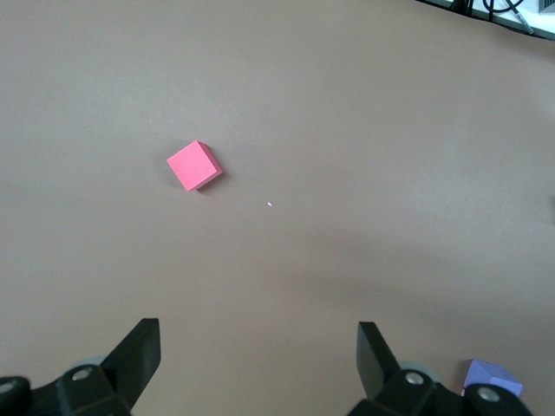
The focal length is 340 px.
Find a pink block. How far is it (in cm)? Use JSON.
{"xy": [193, 164], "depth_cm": 55.2}
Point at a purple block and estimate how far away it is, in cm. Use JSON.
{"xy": [482, 372], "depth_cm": 61.9}
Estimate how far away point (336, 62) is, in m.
0.589
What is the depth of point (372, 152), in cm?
60.5
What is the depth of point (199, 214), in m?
0.611
